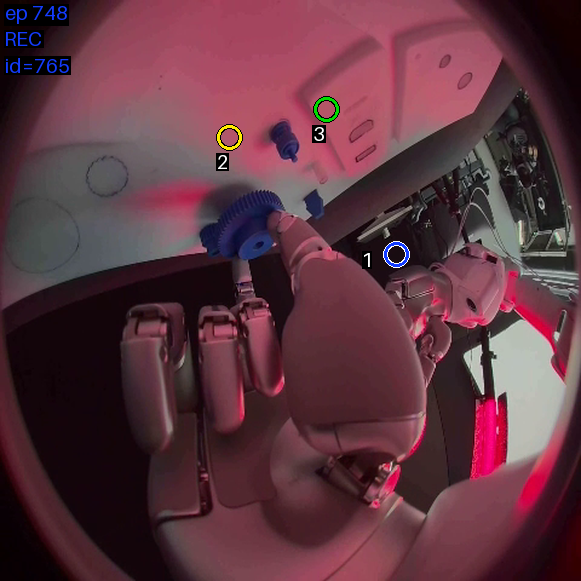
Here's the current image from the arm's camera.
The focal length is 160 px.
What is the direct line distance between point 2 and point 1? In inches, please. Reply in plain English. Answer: The distance is about 100.6 in.
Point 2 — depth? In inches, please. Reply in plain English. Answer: Maybe 2.9 in.
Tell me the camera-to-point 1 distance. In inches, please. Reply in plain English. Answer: Approximately 79.5 in.
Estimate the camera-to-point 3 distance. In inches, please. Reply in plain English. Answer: Around 2.8 in.
